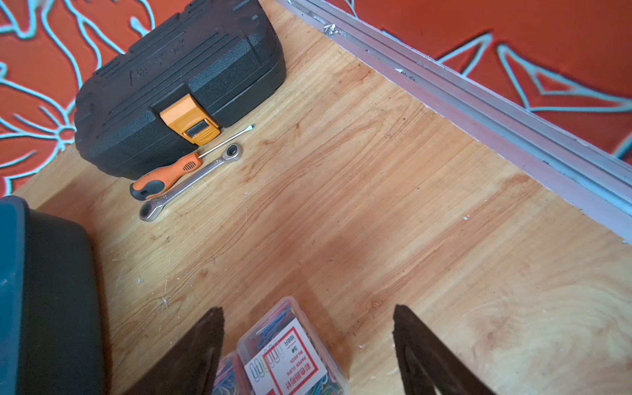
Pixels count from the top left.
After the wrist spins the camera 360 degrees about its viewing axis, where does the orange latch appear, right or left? left
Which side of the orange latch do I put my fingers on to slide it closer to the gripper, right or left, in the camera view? left
